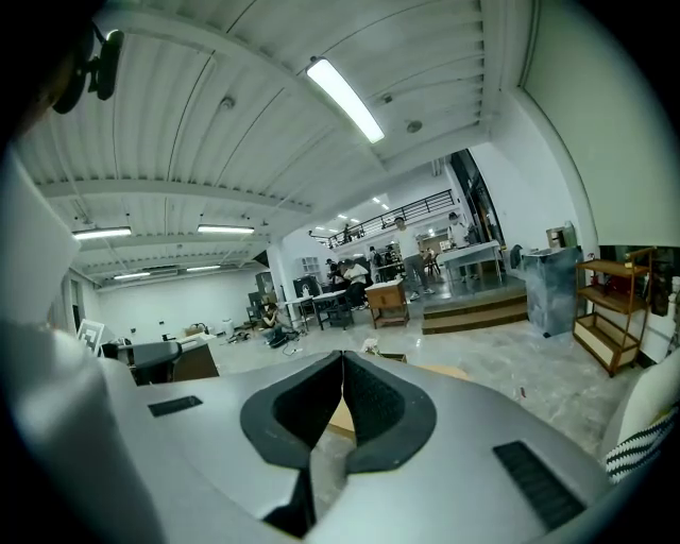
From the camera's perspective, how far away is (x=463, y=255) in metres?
2.656

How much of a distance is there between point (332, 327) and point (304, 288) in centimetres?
134.4

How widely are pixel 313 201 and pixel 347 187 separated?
0.884 metres

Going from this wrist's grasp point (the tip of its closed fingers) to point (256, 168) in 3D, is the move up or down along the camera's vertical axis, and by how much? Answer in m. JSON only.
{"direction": "up", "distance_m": 1.565}

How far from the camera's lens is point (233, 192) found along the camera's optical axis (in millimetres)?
2183

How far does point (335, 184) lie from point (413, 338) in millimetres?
3100

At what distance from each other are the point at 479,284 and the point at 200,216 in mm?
5646

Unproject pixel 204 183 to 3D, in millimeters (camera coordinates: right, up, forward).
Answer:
(-2044, 1316, 1770)

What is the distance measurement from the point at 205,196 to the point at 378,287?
3124mm

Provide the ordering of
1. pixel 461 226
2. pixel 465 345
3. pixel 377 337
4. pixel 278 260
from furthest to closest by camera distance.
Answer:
pixel 278 260, pixel 461 226, pixel 377 337, pixel 465 345

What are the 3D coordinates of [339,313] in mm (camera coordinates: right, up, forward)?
(-49, -924, 3405)

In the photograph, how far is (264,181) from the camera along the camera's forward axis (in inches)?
90.07

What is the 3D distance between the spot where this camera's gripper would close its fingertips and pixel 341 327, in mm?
3530

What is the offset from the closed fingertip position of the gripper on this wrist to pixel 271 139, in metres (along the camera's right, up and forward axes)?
(-0.857, 1.675, 1.441)

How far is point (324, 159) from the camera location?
7.262ft

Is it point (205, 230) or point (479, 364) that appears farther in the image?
point (205, 230)

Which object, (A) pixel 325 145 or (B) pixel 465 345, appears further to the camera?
(A) pixel 325 145

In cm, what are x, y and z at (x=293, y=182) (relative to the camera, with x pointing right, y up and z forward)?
(-85.4, 159.3, 257.8)

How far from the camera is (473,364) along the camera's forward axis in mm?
1106

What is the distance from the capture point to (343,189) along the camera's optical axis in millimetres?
3132

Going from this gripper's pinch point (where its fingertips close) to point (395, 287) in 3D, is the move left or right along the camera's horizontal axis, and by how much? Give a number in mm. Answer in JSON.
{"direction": "right", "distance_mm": 892}

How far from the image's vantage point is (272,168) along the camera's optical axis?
81.46 inches

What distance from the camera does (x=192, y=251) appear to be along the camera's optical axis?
380.0 cm

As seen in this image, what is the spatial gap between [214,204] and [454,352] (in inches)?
167.16

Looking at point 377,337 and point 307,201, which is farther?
point 307,201

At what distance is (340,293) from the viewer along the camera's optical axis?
11.059 feet

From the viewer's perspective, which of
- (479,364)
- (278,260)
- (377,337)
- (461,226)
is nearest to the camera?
(479,364)
